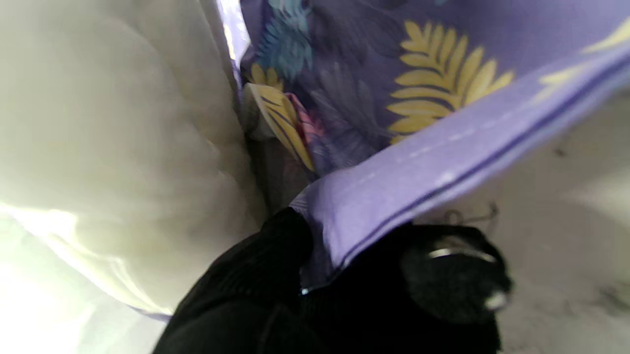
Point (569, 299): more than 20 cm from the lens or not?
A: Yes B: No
B
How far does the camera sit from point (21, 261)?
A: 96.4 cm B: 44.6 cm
B
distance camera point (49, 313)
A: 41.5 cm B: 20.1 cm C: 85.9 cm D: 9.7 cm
A
